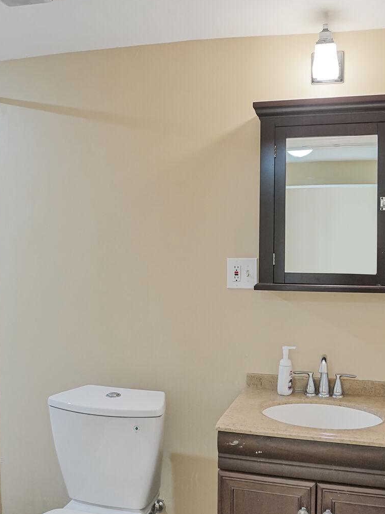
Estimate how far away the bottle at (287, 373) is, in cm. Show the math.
Edge pixels: (287, 345), (284, 395)
True size ≈ 19.6 cm
Size in the image = √((287 − 284)² + (395 − 345)²) = 50 px
Focal length ≈ 460 px
Distance from the camera = focal length × true size ÷ size in the image = 460 × 19.6 ÷ 50 = 180.3 cm
